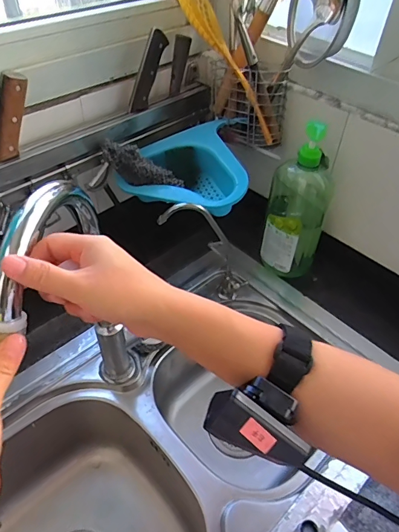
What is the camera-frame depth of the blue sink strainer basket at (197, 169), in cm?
71.6
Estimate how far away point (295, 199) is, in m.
0.68
